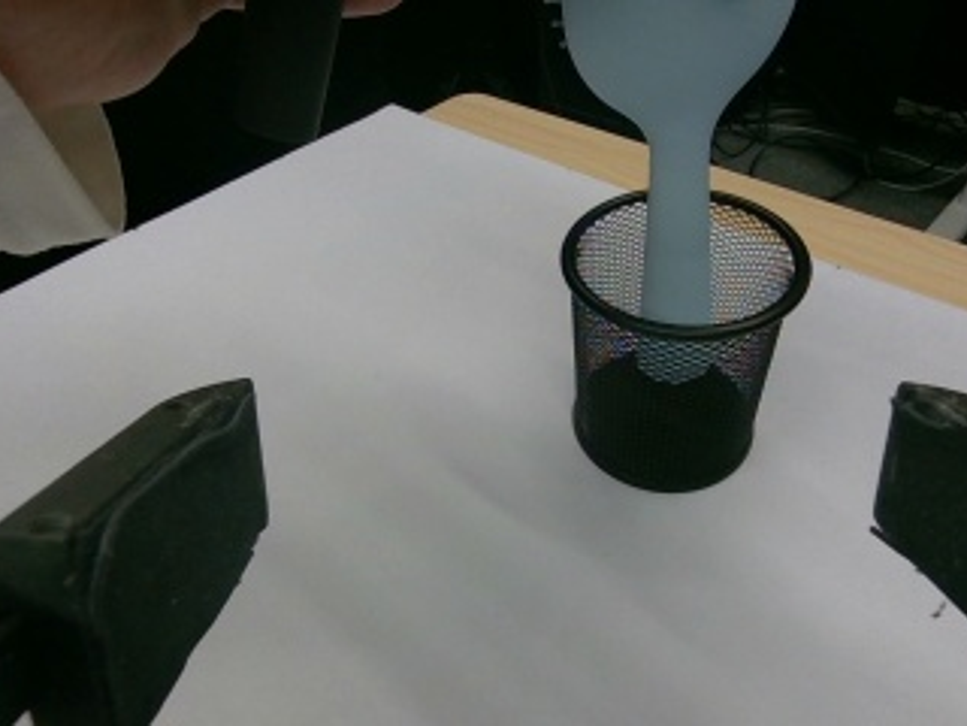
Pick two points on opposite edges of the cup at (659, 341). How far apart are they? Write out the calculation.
Physical size: about 7.2 cm
Opposite edges: (575, 341), (775, 341)
Size in pixels = 775 - 575 = 200 px
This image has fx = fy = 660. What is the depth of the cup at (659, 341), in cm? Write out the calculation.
Depth = focal length * physical size / size in pixels = 660 * 7.2 / 200 = 23.8 cm
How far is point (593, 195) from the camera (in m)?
0.46
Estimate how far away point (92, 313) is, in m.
0.40
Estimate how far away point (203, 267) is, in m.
0.43
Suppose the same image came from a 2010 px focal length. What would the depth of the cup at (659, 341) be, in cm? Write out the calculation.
Depth = focal length * physical size / size in pixels = 2010 * 7.2 / 200 = 72.4 cm
